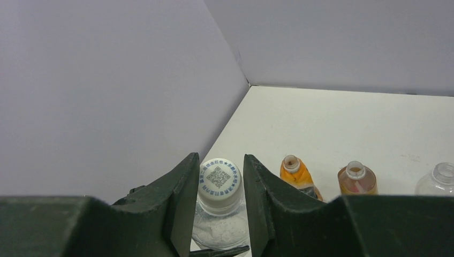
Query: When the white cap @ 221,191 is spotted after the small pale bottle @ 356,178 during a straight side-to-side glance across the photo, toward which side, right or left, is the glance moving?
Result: left
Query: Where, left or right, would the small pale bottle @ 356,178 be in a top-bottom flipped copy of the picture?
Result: right
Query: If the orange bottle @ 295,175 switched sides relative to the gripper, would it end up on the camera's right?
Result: no
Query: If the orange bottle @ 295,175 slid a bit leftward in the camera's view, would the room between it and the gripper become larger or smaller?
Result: smaller
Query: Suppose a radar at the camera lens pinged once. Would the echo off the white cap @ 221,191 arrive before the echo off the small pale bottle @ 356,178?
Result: yes
